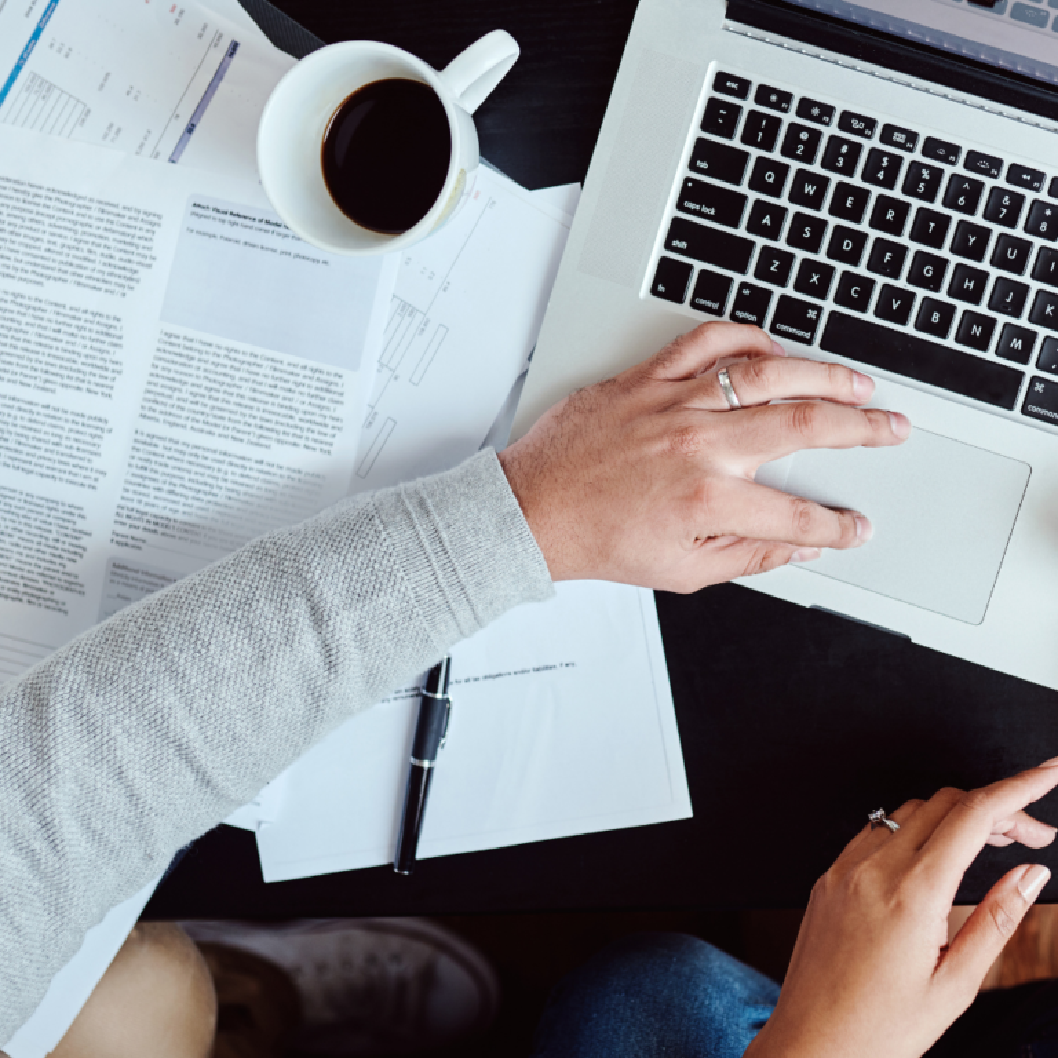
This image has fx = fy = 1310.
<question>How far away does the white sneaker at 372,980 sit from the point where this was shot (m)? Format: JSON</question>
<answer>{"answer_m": 0.853}</answer>
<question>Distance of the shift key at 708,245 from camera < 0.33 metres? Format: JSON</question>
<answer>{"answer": false}</answer>
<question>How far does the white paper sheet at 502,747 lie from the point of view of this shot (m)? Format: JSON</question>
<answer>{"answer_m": 0.627}</answer>
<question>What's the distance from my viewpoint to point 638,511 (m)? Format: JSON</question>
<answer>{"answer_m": 0.584}</answer>
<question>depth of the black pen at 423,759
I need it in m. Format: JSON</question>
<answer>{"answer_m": 0.618}</answer>
